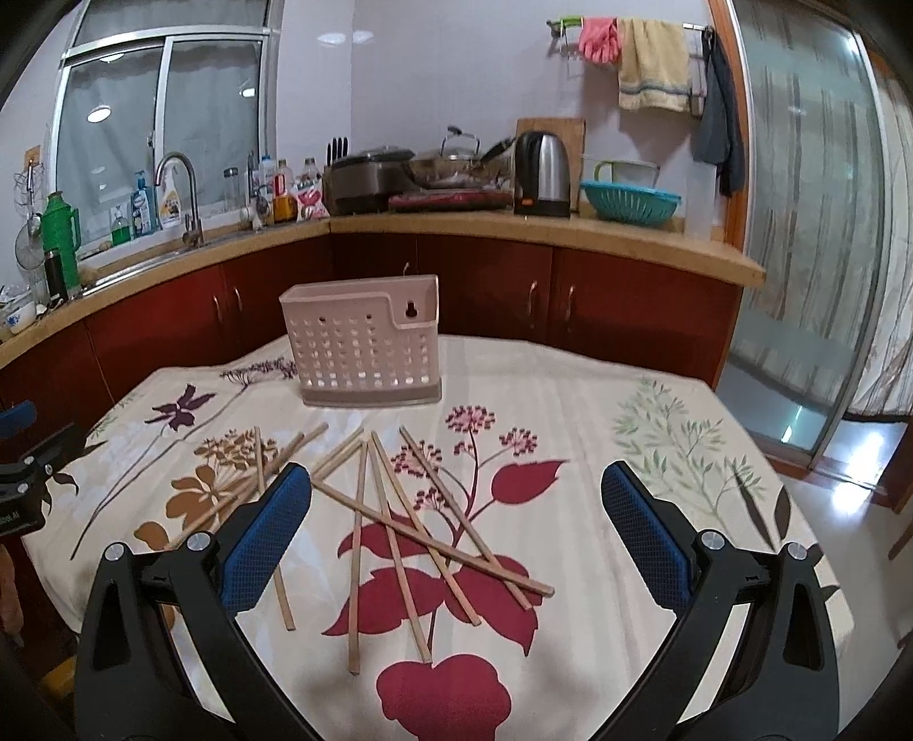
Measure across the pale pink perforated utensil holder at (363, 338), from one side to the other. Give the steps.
True size: about 16.0 cm
Edges: (358, 280), (366, 406)
Size in the image = sqrt((366 - 358)^2 + (406 - 280)^2) = 126 px
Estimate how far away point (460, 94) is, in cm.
111.0
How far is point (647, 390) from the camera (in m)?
0.453
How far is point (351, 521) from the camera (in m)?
0.280
